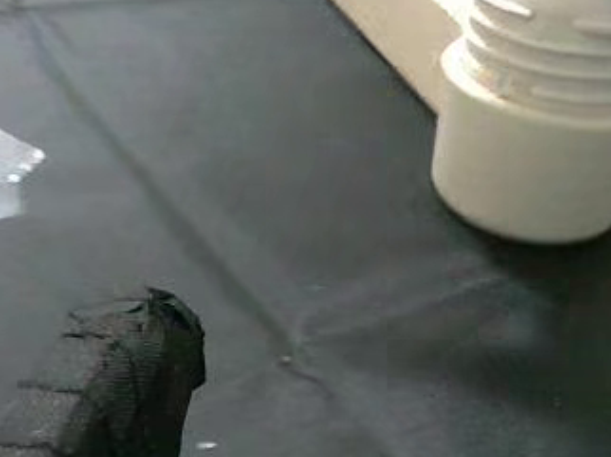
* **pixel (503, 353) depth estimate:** 15.8 cm.
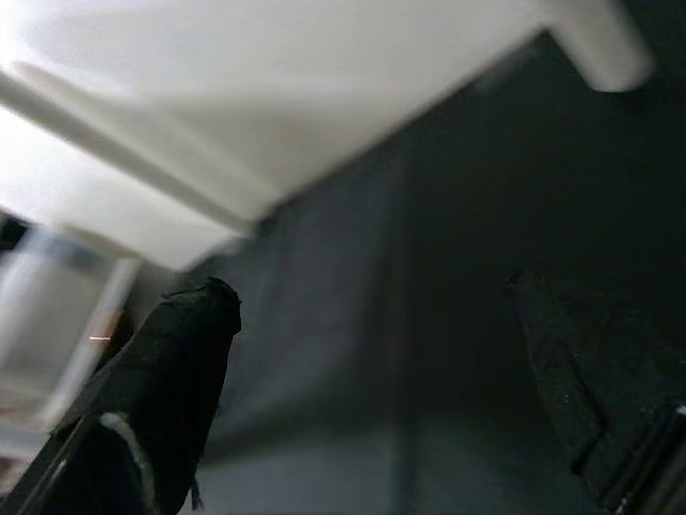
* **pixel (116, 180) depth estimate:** 67.5 cm.
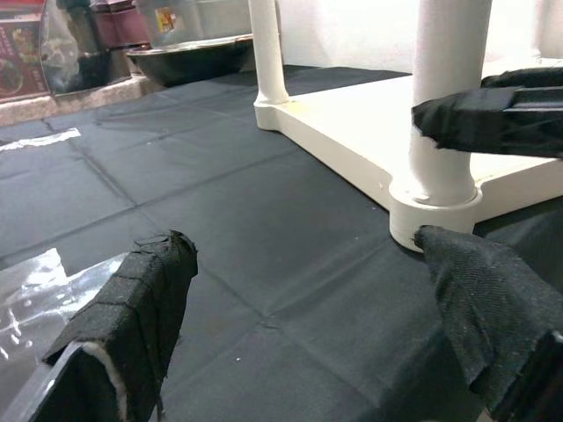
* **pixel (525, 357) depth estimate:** 6.0 cm.
